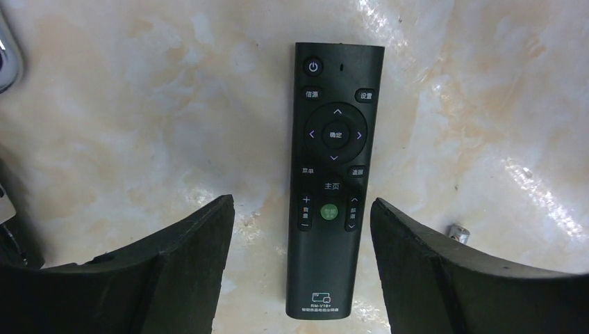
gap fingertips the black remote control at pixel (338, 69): 7 centimeters
